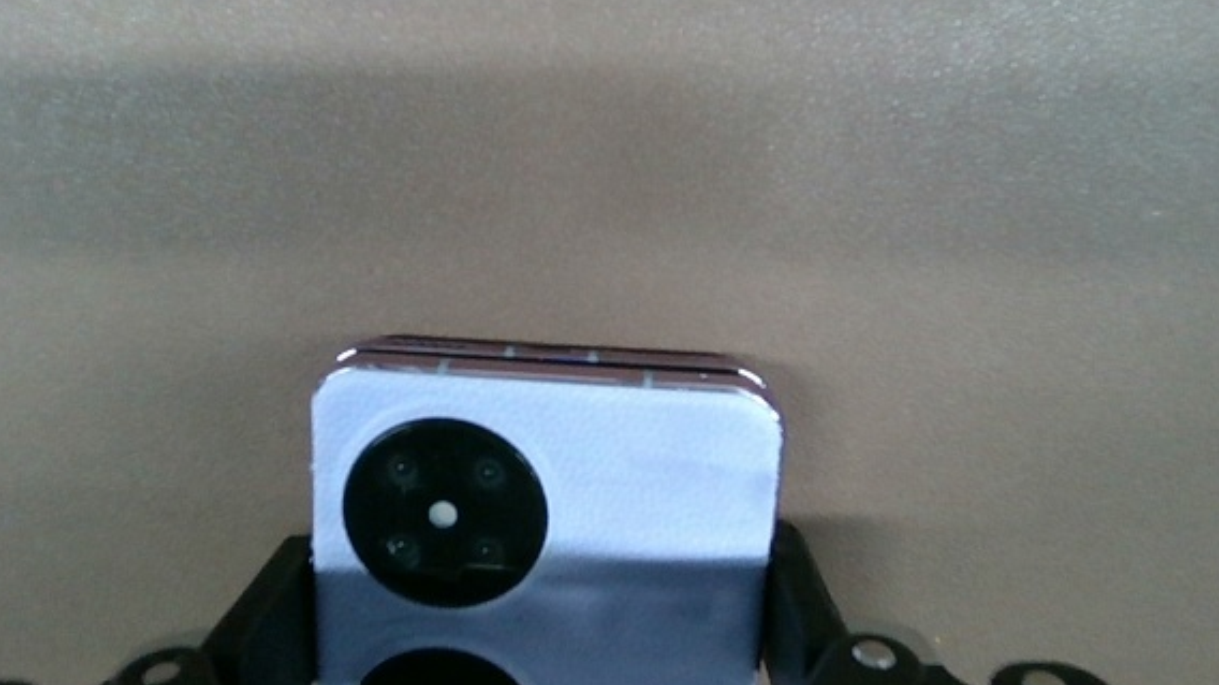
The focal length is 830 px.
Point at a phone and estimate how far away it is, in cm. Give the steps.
Location: (541, 537)
Edge pixels: (314, 549), (769, 549)
Span in the image = 769 - 314 = 455 px
Actual span ≈ 7.2 cm
Depth = focal length · actual span / span in the image = 830 · 7.2 / 455 = 13.1 cm
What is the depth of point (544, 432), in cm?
12.7
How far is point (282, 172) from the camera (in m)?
0.132
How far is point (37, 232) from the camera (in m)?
0.135
